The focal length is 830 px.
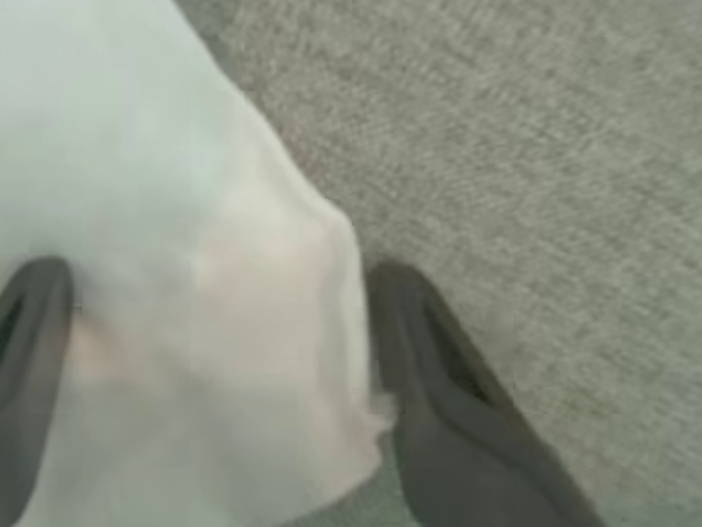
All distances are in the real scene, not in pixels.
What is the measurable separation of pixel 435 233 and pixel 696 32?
0.122ft

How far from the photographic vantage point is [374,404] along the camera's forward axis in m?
0.10

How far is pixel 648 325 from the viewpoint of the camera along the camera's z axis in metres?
0.11

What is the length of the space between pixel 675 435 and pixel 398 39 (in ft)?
0.20

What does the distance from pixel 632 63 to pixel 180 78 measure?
0.05 metres

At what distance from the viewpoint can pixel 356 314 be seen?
0.317 feet

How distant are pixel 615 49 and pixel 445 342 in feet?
0.13

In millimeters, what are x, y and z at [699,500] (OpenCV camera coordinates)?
(43, 30, 115)

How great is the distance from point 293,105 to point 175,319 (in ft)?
0.09

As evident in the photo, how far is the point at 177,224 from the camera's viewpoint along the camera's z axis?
0.09m

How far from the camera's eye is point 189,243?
0.09 m

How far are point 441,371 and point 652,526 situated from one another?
0.141 ft

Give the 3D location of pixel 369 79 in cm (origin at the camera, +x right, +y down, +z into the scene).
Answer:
(0.2, -2.0, 9.2)

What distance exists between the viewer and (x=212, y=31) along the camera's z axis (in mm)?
87

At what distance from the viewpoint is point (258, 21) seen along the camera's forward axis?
0.288 ft

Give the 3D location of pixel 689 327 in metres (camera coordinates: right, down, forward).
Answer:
(0.040, 0.007, 0.109)

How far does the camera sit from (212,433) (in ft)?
0.32

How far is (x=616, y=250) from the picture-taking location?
0.341 feet
